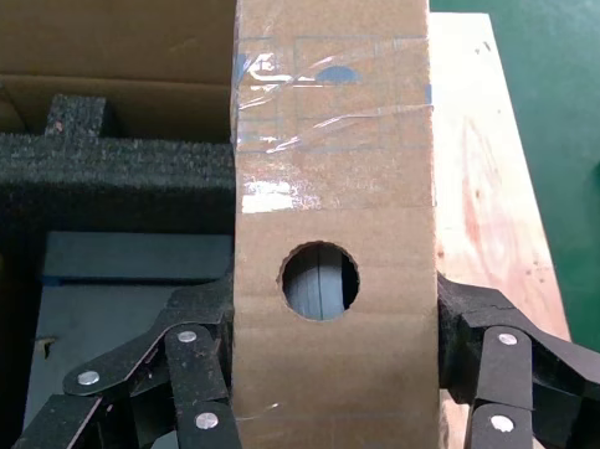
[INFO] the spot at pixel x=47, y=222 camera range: 0.45 m.
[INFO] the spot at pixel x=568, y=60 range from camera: 1.34 m.
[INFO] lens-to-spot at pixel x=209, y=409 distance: 0.09 m.
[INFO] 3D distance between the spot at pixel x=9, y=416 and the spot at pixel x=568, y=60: 1.38 m.
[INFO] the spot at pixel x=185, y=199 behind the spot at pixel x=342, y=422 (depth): 0.29 m.
